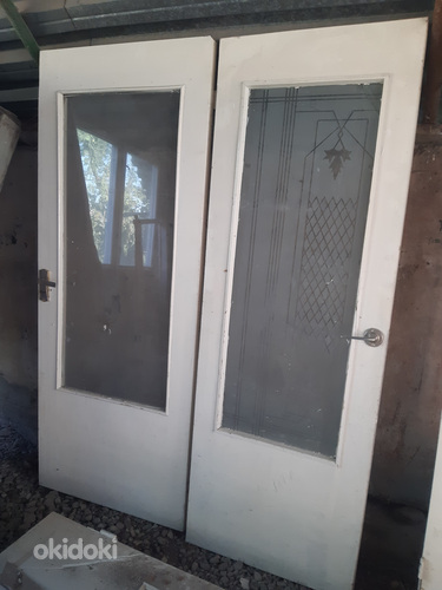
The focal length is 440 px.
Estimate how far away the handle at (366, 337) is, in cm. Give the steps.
Edge pixels: (341, 335), (382, 343)
Physical size ~ 14.0 cm
Apparent size = sqrt((382 - 341)**2 + (343 - 335)**2) = 42 px
Depth = focal length * physical size / apparent size = 440 * 14.0 / 42 = 146.7 cm
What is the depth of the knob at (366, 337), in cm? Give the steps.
Edge pixels: (341, 335), (382, 343)
Physical size ~ 14.0 cm
Apparent size = sqrt((382 - 341)**2 + (343 - 335)**2) = 42 px
Depth = focal length * physical size / apparent size = 440 * 14.0 / 42 = 146.7 cm
